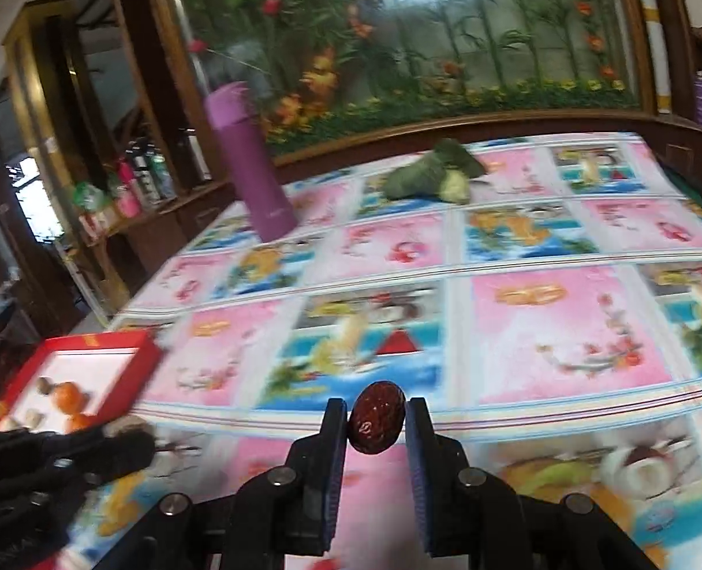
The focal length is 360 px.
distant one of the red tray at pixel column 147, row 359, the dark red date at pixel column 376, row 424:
the red tray
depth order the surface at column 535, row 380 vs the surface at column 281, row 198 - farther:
the surface at column 281, row 198
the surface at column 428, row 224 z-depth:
39.1 centimeters
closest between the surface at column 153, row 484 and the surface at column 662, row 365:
the surface at column 662, row 365
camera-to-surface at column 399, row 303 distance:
27.7 centimeters
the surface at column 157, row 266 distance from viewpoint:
163.8 centimeters
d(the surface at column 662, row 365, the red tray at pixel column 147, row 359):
41.2 centimeters
